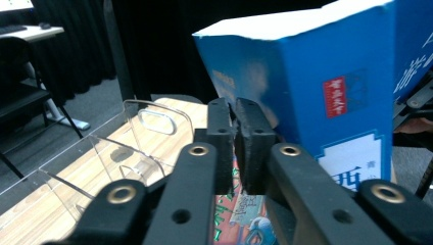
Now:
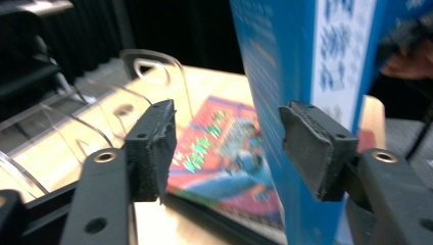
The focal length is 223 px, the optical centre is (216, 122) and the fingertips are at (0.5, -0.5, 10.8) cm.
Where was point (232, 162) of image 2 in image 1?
[251, 233]
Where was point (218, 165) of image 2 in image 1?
[235, 237]
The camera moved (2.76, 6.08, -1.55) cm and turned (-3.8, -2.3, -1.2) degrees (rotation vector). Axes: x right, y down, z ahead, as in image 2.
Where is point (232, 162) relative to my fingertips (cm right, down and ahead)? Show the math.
Same point in image 1: (251, 233)
Lens distortion: small
Corrected for the turn = (251, 233) rotated by (3.8, 2.3, 1.2) degrees = (257, 217)
Shift in y = 217 - 162 = 55 px
Pixels from centre = 217 - 122 = 95 px
Depth = (focal length * move down - pixels from centre * move ahead) / shift = (223 * 6.08 - 95 * (-1.55)) / 55 = (1355.84 - (-147.25)) / 55 = 1503.09 / 55 = 27.3 cm
Right of the camera = (x - centre x) * depth / focal length = (232 - 216) * 27.3 / 223 = 2.0 cm
Down from the camera = (y - centre y) * depth / focal length = (162 - 122) * 27.3 / 223 = 4.9 cm
From the fingertips = (right, down, depth) - fingertips = (2.0, 4.9, 27.3) - (0.5, -0.5, 10.8) = (1.5, 5.4, 16.5) cm
If I closed now, would that point be between the fingertips? no
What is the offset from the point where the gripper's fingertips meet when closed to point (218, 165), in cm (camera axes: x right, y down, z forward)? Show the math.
Same point in image 1: (235, 237)
Lens distortion: small
Corrected for the turn = (235, 237) rotated by (3.8, 2.3, 1.2) degrees = (241, 220)
Shift in y = 220 - 165 = 55 px
Pixels from centre = 220 - 122 = 98 px
Depth = (focal length * move down - pixels from centre * move ahead) / shift = (223 * 6.08 - 98 * (-1.55)) / 55 = (1355.84 - (-151.9)) / 55 = 1507.74 / 55 = 27.4 cm
Right of the camera = (x - centre x) * depth / focal length = (218 - 216) * 27.4 / 223 = 0.2 cm
Down from the camera = (y - centre y) * depth / focal length = (165 - 122) * 27.4 / 223 = 5.3 cm
From the fingertips = (right, down, depth) - fingertips = (0.2, 5.3, 27.4) - (0.5, -0.5, 10.8) = (-0.3, 5.8, 16.6) cm
If I closed now, would that point be between the fingertips? no
